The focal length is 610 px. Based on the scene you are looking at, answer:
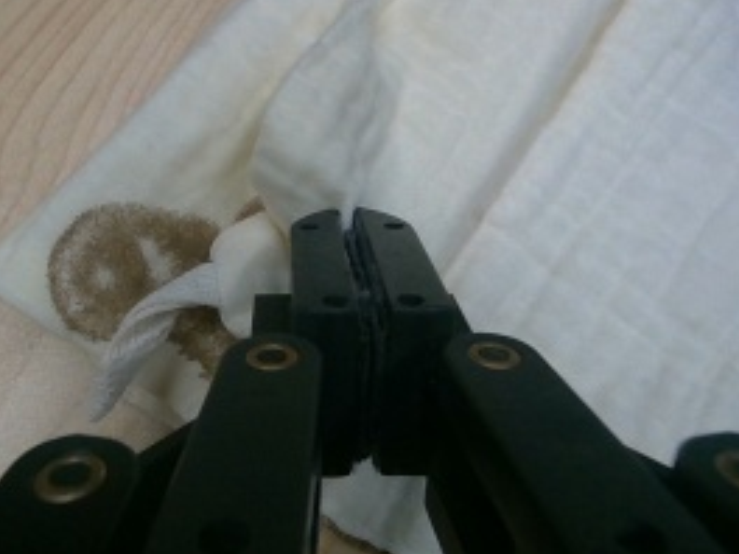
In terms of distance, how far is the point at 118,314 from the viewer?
0.104 meters

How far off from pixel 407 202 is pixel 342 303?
0.038 metres

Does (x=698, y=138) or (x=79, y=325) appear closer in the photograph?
(x=79, y=325)

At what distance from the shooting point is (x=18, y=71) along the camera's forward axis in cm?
12.4

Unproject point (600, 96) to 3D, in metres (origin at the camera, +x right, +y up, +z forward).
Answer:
(0.050, 0.040, 0.138)

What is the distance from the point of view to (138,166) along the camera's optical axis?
12.2 cm

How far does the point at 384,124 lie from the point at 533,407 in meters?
0.072

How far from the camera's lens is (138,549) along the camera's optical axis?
5.7 centimetres

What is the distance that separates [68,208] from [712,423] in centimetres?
13.2

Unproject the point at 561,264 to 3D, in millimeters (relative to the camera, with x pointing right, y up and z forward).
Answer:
(38, 3, 127)

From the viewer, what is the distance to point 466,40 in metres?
0.139

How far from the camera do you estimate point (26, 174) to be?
0.119 metres

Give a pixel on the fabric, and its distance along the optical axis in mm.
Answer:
(326, 116), 112 mm

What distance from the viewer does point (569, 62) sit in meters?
0.140

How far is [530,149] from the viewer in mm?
133

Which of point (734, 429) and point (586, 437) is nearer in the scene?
point (586, 437)

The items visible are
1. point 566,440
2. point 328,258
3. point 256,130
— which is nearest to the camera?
point 566,440

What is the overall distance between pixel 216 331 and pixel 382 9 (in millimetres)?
84
